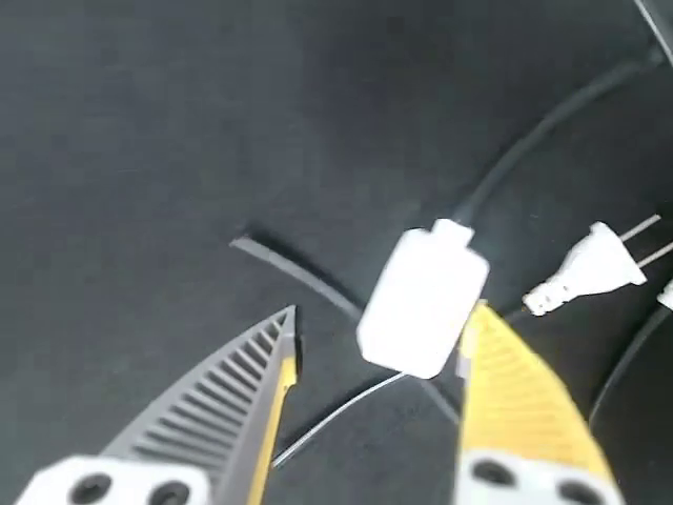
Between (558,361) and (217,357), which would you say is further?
(558,361)

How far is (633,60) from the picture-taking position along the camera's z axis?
0.153 metres

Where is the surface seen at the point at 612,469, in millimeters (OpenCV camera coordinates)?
(127, 98, 211)

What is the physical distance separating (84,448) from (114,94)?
0.527 feet

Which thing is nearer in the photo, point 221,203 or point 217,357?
point 217,357

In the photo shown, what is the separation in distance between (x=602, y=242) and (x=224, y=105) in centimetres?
14.2

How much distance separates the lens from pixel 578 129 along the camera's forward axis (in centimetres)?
16.2

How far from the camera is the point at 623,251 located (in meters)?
0.166

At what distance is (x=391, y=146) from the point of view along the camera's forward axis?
16.6 centimetres

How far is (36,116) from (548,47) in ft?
0.569

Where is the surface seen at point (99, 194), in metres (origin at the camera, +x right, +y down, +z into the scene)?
(-0.083, -0.019, 0.177)

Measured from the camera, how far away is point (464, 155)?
167mm

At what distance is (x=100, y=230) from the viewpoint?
7.18 inches

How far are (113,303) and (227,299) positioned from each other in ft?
0.153

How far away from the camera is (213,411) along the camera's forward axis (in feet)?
0.293

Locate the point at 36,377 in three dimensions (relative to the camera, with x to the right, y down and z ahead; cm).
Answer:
(-12.5, 5.6, 20.8)

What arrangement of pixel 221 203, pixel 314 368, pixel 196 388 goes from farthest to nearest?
pixel 314 368 → pixel 221 203 → pixel 196 388

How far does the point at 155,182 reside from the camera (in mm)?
175

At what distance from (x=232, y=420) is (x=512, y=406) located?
5.1 cm

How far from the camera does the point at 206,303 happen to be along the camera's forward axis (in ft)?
0.628

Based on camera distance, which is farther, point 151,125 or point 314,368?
point 314,368

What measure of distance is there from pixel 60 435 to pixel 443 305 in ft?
0.599

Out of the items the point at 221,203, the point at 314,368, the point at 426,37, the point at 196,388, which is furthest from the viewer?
the point at 314,368
